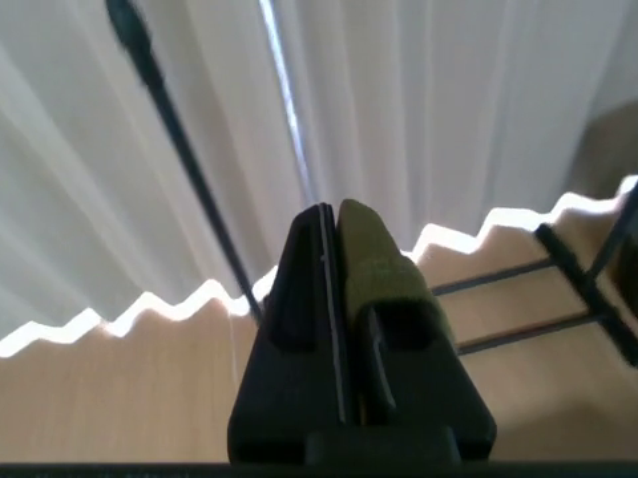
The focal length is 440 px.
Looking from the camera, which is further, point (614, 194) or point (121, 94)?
point (614, 194)

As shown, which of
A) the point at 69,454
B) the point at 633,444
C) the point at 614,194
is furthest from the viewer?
the point at 614,194

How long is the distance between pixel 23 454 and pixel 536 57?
1421 millimetres

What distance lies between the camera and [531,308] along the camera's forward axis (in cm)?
103.1

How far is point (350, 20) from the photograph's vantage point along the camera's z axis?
71.8 cm

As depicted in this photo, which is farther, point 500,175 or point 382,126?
point 500,175

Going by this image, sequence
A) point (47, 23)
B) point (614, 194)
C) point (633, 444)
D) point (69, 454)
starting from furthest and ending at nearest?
point (614, 194) > point (69, 454) > point (633, 444) > point (47, 23)

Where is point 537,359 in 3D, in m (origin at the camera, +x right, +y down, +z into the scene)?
(0.470, 0.258, 0.953)

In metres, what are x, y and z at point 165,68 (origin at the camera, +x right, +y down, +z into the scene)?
(-0.246, -0.274, 0.682)

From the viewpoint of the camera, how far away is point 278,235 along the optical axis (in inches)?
41.58

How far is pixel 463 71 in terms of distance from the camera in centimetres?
81.4

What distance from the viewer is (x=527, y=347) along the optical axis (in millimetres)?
973

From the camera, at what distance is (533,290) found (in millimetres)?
1057

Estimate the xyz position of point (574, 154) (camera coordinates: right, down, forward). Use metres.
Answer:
(0.590, -0.197, 1.024)

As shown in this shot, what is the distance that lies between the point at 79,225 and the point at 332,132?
0.59m

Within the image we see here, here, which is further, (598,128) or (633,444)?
(598,128)

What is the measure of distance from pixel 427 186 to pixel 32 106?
0.81m

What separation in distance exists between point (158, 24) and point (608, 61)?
0.82m

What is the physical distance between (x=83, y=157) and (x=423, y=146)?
670mm

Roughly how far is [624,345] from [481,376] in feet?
0.98

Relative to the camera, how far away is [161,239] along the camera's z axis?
98.1 cm

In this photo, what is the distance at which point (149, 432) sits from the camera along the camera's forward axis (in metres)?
0.98

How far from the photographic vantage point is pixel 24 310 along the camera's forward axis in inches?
42.03
